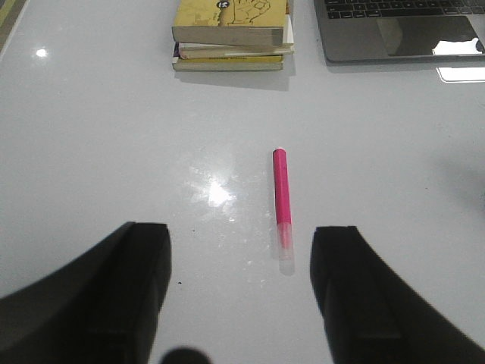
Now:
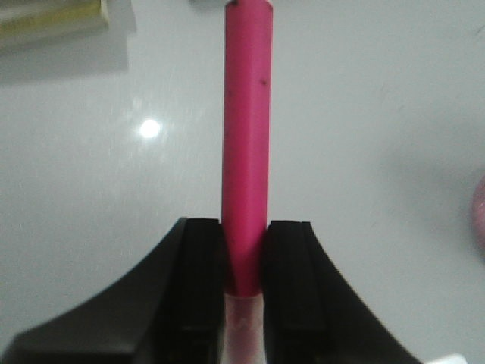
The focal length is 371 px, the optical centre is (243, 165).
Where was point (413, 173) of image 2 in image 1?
[450, 172]
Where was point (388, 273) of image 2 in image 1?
[426, 218]
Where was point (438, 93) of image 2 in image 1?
[471, 135]
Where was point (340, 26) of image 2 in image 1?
[415, 92]
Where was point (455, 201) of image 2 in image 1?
[475, 191]
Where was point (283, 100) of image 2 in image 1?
[375, 121]
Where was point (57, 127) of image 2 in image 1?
[248, 111]
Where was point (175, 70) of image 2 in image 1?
[315, 96]
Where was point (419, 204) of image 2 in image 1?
[451, 188]
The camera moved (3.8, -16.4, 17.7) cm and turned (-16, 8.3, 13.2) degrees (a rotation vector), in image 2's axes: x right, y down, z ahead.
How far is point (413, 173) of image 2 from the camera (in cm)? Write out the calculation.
In image 1: (450, 172)
Lens distortion: small
Corrected for the turn = (450, 172) rotated by (16, -8.3, -13.2) degrees = (377, 28)
Disparity in y = 28 − 173 = -145 px
Pixels from centre = 28 − 165 = -137 px
Depth = (focal length × move down − pixels from centre × move ahead) / disparity = (371 × (-16.4) − (-137) × 17.7) / (-145) = (-6084.4 − (-2424.9)) / (-145) = -3659.5 / (-145) = 25.2 cm
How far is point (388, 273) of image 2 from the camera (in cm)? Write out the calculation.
In image 1: (426, 218)
Lens distortion: small
Corrected for the turn = (426, 218) rotated by (16, -8.3, -13.2) degrees = (361, 79)
Disparity in y = 79 − 273 = -194 px
Pixels from centre = 79 − 165 = -86 px
Depth = (focal length × move down − pixels from centre × move ahead) / disparity = (371 × (-16.4) − (-86) × 17.7) / (-194) = (-6084.4 − (-1522.2)) / (-194) = -4562.2 / (-194) = 23.5 cm
